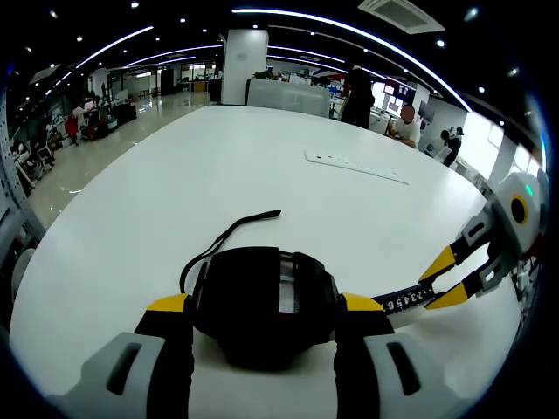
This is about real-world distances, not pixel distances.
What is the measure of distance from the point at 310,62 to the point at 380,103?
2537 mm

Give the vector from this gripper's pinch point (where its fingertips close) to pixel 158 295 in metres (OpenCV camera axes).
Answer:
(-0.109, 0.018, 0.024)

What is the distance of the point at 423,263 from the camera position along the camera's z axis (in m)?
0.199

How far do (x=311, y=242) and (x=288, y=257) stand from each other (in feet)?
0.391

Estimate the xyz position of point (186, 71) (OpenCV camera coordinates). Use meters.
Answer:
(-2.575, -4.436, 3.994)

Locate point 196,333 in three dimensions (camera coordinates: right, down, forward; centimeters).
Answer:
(-6.1, 9.9, 12.2)

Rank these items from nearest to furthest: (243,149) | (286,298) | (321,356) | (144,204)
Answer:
(286,298) → (321,356) → (144,204) → (243,149)

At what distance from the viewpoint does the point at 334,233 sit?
0.228 meters

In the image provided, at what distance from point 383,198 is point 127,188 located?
474 mm

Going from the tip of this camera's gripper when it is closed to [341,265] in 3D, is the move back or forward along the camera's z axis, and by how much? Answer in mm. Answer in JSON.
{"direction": "forward", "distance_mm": 75}

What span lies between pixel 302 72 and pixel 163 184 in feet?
20.564

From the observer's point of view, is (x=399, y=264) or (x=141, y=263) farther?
(x=399, y=264)

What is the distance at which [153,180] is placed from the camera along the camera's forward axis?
0.274m

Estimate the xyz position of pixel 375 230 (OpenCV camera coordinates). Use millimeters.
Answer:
(156, 24, 240)

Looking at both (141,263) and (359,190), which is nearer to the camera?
(141,263)

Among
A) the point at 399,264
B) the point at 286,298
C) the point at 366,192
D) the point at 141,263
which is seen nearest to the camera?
the point at 286,298

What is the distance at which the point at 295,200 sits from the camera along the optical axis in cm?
27.1

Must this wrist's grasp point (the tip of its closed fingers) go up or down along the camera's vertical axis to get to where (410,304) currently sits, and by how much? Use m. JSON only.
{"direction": "down", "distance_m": 0.022}

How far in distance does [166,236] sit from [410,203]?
45.3 cm

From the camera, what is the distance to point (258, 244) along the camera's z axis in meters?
0.202

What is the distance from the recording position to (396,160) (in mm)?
535

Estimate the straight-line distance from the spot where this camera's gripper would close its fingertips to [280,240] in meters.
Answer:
0.100

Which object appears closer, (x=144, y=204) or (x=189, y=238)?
(x=189, y=238)

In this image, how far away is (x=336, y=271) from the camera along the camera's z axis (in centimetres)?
18.5

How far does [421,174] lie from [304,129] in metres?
0.473

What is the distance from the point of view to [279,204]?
0.850ft

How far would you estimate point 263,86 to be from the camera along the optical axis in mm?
848
